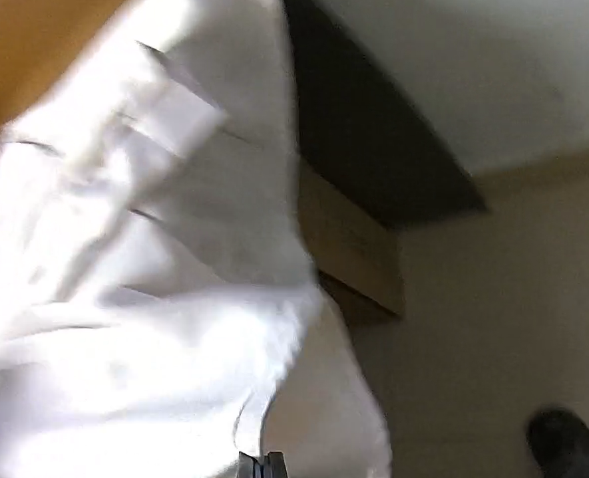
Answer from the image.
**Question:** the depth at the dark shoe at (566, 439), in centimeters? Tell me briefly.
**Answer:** The estimated depth of the dark shoe at (566, 439) from the camera is 66.5 centimeters.

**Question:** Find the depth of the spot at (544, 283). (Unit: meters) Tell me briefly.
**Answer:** From the lens, the spot at (544, 283) is about 0.858 meters away.

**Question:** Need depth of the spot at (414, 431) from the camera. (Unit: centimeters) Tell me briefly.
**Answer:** The range from the camera to the spot at (414, 431) is 90.5 centimeters.

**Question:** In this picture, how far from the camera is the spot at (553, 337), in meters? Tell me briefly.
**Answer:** The distance from the camera to the spot at (553, 337) is 0.812 meters.

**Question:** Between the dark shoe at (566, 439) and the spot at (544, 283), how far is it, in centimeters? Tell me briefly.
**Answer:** Straight-line distance, the spot at (544, 283) to the dark shoe at (566, 439): 30.3 centimeters.

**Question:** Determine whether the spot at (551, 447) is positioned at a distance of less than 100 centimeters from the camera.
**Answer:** yes

